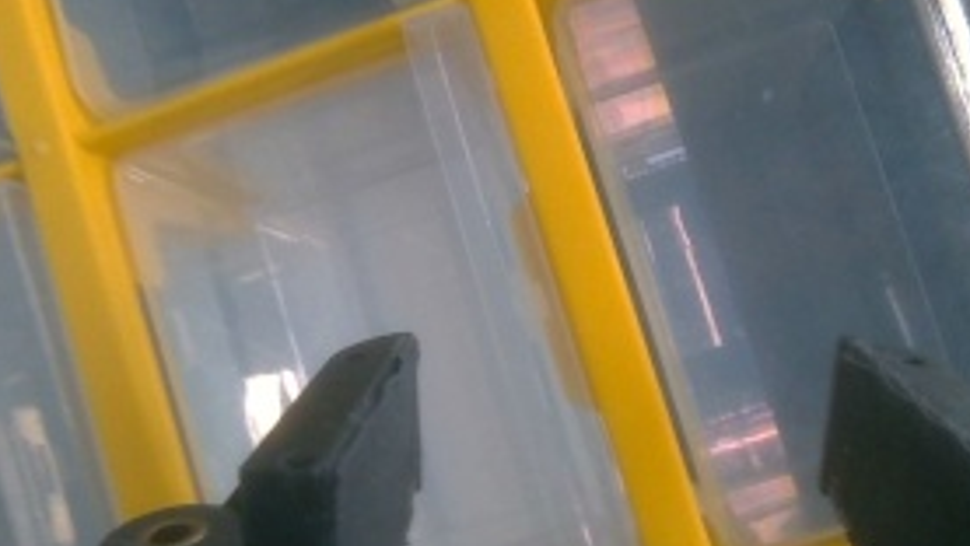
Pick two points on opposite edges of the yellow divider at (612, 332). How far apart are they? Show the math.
Physical size: about 1.1 cm
Opposite edges: (580, 343), (640, 324)
Apparent size = sqrt((640 - 580)^2 + (343 - 324)^2) = 63 px
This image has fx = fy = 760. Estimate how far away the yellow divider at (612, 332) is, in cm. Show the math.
Distance from the camera = focal length * physical size / apparent size = 760 * 1.1 / 63 = 13.3 cm
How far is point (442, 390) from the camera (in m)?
0.15
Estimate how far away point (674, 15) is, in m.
0.14
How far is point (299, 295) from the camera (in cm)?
15.7
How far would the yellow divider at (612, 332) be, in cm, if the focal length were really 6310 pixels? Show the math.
Distance from the camera = focal length * physical size / apparent size = 6310 * 1.1 / 63 = 110.2 cm
